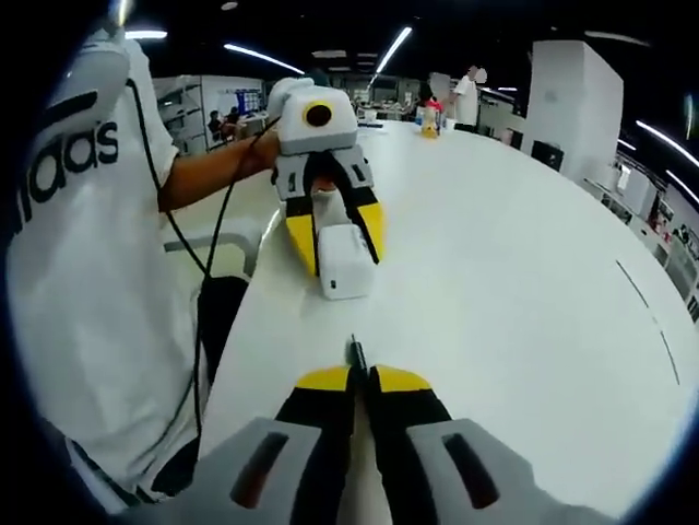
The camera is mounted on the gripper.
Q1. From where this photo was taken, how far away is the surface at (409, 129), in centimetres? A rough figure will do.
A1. ~108 centimetres

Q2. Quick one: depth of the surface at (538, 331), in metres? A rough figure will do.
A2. ~0.14 metres

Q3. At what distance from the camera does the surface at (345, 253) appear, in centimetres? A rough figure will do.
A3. ~16 centimetres

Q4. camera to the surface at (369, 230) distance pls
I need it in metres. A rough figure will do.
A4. ~0.18 metres

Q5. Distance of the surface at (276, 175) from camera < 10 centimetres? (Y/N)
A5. N

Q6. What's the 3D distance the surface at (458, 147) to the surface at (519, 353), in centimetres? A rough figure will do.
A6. ~88 centimetres

